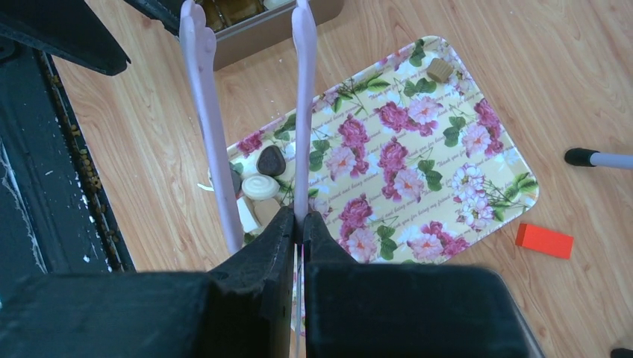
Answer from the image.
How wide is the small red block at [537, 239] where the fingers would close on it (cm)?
2.5 cm

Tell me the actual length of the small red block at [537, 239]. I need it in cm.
5.5 cm

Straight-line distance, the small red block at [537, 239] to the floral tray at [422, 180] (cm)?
13.0 cm

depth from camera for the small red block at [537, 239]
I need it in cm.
32.9 cm

